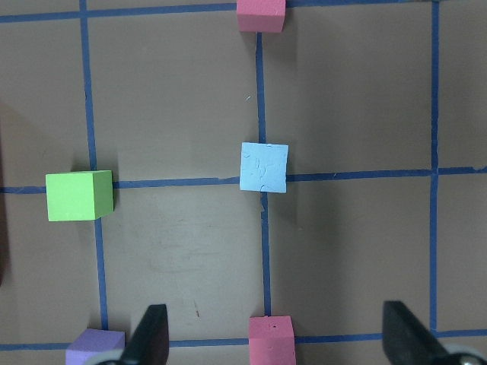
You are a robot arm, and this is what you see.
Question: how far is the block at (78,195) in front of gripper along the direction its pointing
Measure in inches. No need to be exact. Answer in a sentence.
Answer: The approach depth from the fingertips to the block at (78,195) is about 12 inches.

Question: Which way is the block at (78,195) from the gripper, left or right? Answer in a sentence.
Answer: Relative to the end effector, the block at (78,195) falls on the left.

